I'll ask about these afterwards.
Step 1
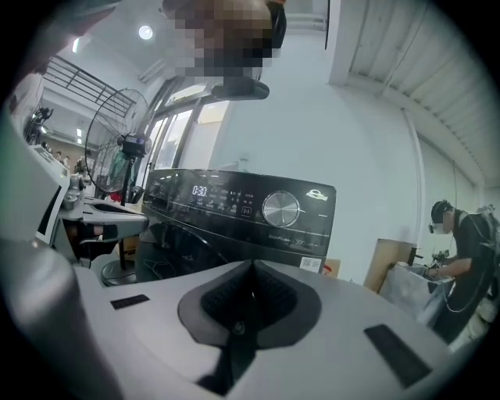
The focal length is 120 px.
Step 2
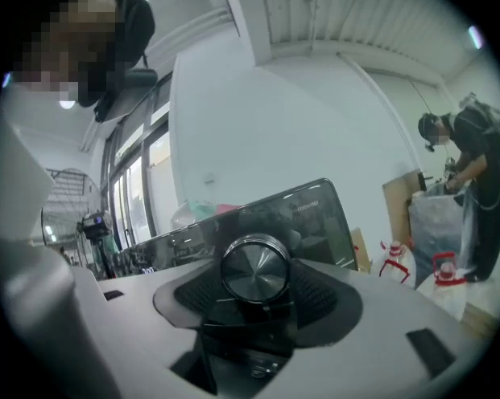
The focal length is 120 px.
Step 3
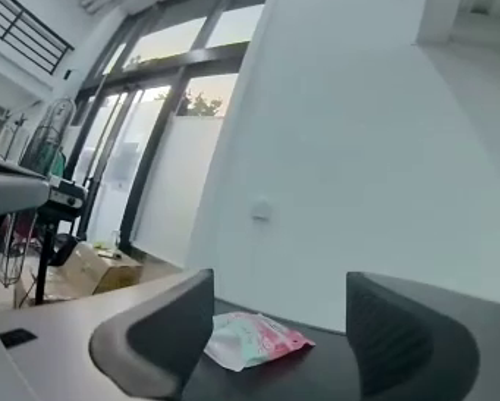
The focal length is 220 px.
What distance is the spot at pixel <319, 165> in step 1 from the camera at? 0.95 m
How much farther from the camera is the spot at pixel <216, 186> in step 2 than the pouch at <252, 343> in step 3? 0.57 m
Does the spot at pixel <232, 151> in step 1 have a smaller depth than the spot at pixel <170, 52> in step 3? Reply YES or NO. YES
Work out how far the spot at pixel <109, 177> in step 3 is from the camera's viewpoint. 2.49 m
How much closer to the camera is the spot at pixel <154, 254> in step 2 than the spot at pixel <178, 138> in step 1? 1.86 m
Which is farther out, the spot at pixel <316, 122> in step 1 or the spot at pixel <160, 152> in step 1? the spot at pixel <160, 152> in step 1
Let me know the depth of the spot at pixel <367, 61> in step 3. 1.14 m
